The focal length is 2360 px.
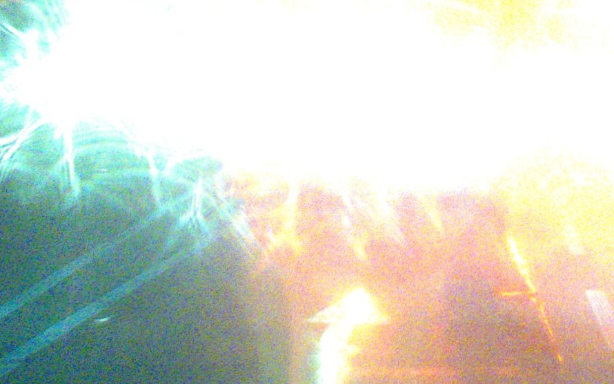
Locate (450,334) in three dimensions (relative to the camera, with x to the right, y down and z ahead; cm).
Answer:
(79, 78, 1305)

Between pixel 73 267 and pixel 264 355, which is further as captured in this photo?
pixel 73 267

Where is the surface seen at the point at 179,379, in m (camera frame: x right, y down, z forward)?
(-0.59, 0.87, 11.10)

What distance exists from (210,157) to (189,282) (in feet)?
77.0

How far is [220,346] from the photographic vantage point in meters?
12.7

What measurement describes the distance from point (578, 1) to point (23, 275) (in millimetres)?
58230

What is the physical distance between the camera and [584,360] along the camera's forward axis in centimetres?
1210

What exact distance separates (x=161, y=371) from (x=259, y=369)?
0.48 metres

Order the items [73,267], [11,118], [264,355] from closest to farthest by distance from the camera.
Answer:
[264,355] < [73,267] < [11,118]

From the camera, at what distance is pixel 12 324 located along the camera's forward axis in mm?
13293

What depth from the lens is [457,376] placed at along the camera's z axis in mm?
11470

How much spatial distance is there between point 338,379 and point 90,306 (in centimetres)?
312

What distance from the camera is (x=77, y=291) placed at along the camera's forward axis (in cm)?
1527

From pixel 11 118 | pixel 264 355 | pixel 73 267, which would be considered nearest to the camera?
pixel 264 355

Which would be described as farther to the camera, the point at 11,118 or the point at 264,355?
the point at 11,118

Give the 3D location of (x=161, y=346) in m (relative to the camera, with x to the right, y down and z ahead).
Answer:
(-0.76, 0.80, 12.49)

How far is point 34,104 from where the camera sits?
49553mm

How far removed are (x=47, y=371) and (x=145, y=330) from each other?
1601 millimetres

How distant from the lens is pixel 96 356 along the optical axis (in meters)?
12.3

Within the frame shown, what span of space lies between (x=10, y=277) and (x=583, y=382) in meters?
5.98

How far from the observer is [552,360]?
12.0 meters

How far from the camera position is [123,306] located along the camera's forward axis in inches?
559
